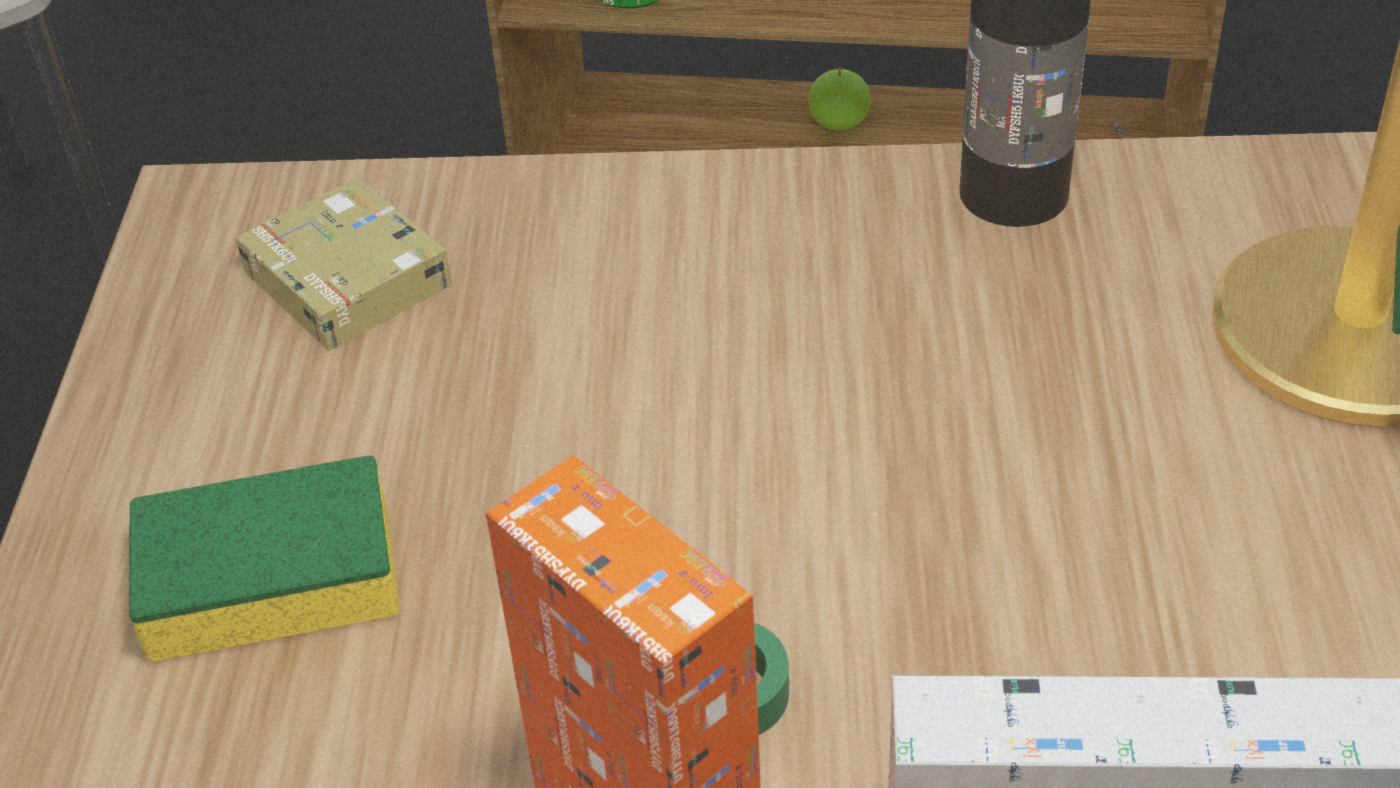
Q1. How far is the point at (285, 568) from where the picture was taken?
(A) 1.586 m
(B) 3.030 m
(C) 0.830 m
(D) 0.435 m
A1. (C) 0.830 m

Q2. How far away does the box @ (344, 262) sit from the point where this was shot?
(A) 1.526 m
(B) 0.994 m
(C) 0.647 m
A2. (B) 0.994 m

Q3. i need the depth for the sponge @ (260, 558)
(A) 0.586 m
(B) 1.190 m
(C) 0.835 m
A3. (C) 0.835 m

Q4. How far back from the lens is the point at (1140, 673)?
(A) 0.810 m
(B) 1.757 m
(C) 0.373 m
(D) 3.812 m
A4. (A) 0.810 m

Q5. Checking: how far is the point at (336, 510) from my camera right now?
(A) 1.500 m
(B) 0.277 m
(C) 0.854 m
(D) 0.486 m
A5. (C) 0.854 m

